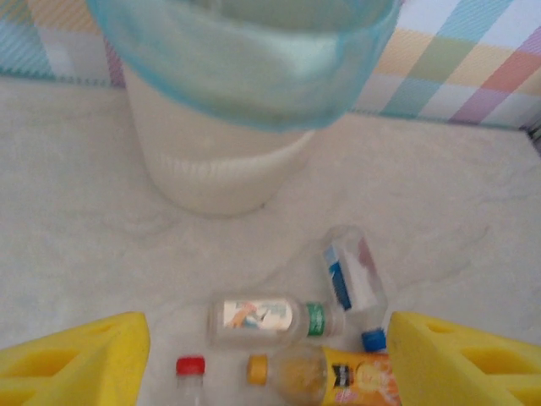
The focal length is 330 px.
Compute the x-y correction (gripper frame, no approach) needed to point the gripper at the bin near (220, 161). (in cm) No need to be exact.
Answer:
5 cm left, 4 cm down.
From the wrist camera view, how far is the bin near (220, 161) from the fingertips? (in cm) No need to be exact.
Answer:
About 26 cm.
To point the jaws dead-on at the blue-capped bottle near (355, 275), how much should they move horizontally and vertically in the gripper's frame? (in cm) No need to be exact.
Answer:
12 cm right, 20 cm down.
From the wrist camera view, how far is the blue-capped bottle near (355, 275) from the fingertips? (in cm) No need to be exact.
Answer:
About 36 cm.
